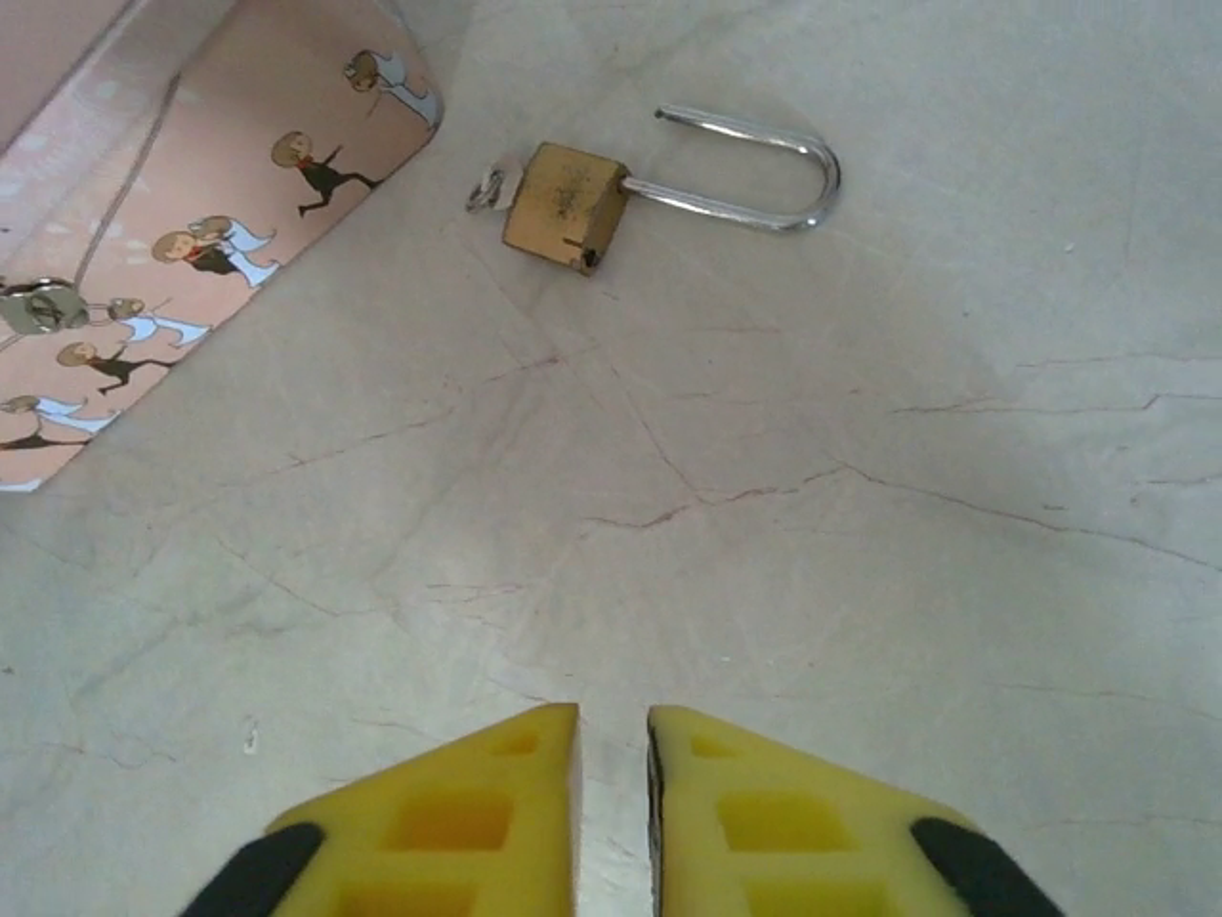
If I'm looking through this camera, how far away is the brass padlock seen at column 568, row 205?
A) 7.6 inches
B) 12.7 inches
A)
